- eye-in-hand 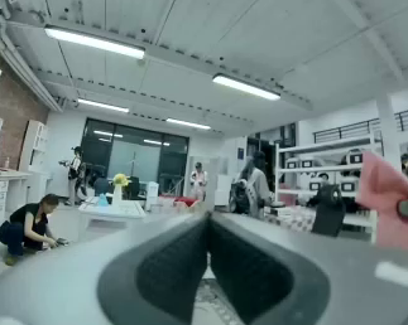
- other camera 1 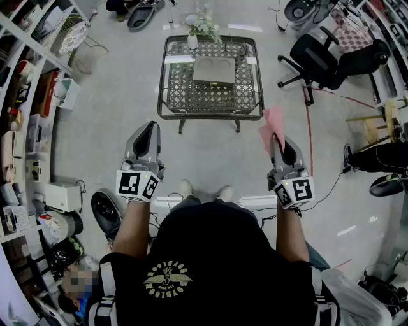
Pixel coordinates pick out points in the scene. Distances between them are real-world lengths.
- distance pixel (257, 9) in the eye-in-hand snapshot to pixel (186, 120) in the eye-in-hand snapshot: 3.42 meters
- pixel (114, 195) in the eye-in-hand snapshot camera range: 1.92 meters
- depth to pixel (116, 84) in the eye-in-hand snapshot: 3.57 meters
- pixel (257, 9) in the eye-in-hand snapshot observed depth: 1.51 meters
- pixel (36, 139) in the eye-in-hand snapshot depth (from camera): 3.64 meters
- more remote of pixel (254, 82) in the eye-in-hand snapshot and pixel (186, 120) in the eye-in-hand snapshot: pixel (186, 120) in the eye-in-hand snapshot
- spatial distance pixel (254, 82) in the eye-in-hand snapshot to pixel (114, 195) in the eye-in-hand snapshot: 2.77 meters
